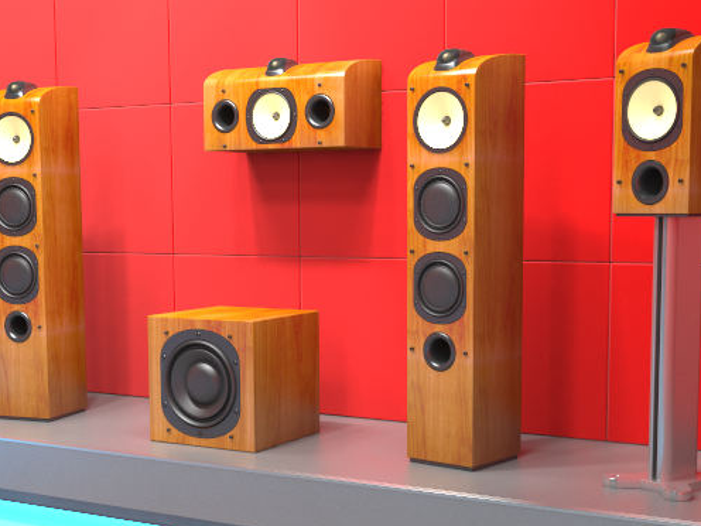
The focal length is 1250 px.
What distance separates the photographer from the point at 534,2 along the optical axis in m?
3.57

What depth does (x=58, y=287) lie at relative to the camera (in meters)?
3.88

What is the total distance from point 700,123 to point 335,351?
1.50 meters

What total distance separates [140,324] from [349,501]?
1.52 metres

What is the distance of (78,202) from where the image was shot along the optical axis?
3996mm

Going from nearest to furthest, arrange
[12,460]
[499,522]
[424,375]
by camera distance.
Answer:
[499,522] → [424,375] → [12,460]

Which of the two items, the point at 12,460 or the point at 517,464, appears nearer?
the point at 517,464

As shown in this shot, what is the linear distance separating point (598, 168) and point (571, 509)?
112cm

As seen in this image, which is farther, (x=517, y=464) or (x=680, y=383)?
(x=517, y=464)

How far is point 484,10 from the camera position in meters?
3.64

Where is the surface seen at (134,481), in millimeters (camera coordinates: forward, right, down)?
(3343, -584, 591)

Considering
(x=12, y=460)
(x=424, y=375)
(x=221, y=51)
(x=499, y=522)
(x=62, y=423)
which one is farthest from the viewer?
(x=221, y=51)

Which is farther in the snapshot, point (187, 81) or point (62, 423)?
point (187, 81)

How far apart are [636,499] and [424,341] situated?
0.67 m

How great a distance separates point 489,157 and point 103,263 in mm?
1750

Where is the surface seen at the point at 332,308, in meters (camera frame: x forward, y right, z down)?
(3.93, -0.06, 0.14)

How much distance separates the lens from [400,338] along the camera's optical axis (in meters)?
3.82

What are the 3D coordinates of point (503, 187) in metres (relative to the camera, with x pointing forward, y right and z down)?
(3.19, 0.38, -0.19)

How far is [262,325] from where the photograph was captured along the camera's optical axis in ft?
11.1

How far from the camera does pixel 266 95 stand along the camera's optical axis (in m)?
3.74

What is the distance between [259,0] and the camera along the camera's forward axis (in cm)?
401

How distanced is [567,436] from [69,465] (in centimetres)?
141

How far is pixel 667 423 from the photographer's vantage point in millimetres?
2921
